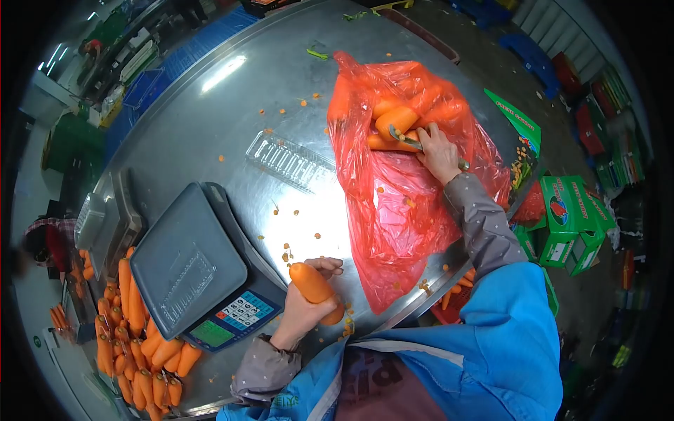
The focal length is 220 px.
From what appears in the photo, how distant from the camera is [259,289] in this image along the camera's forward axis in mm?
391

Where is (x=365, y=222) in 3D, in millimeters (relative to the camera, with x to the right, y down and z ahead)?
(71, 14, 438)

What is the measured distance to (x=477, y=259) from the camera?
0.301 meters

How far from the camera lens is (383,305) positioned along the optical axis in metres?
0.443

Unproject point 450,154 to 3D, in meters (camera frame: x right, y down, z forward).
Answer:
(0.244, -0.124, 0.377)

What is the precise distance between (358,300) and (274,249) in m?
0.230

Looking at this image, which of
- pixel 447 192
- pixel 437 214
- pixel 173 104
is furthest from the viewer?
pixel 173 104

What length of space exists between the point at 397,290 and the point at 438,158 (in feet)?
0.978

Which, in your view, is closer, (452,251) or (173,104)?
(452,251)

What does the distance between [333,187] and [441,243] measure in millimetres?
278

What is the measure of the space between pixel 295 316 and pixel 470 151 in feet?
1.580

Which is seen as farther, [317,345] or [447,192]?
[317,345]

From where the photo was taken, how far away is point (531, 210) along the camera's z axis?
631mm

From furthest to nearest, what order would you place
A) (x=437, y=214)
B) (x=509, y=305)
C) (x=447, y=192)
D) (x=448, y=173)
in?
(x=437, y=214) > (x=448, y=173) > (x=447, y=192) > (x=509, y=305)

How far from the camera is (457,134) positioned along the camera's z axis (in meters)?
0.407

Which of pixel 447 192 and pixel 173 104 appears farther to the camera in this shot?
pixel 173 104

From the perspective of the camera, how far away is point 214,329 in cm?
40.3

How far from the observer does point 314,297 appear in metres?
0.265

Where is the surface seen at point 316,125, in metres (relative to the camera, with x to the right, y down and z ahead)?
(-0.036, -0.231, 0.523)

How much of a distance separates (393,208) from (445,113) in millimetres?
256

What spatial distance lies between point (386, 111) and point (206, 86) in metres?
0.613

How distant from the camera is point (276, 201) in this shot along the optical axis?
0.504 metres

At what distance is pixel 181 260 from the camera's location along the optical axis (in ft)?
1.226
